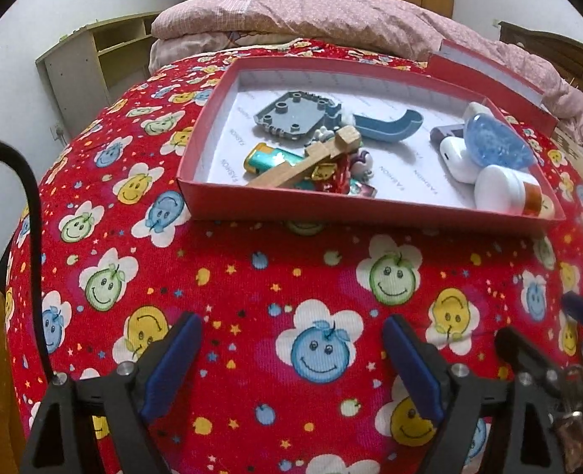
Question: How much depth separates point (505, 283) from point (127, 145)? [centimetres] Answer in JSON.
Answer: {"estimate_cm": 5.7}

Question: which one is more distant point (390, 283) or point (319, 379)
Answer in JSON.
Answer: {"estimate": "point (390, 283)"}

Question: Depth of point (398, 402) from the viewer? [centimetres] Answer in JSON.
Answer: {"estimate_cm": 9.3}

Question: What's the as-the-crow-flies distance from point (409, 175) to point (127, 145)? [centimetres] Answer in JSON.
Answer: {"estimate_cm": 23.0}

Question: what is distance of point (409, 175) to the camera
[centimetres] Answer in JSON.
Answer: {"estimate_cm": 16.5}

Question: If I drew a straight line from point (319, 379) to point (390, 283), how long would it be? [centimetres] Answer in JSON.
Answer: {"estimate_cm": 6.0}

Question: In this picture, how far from the camera is point (458, 162)? [centimetres] Answer in JSON.
Answer: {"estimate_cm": 15.6}

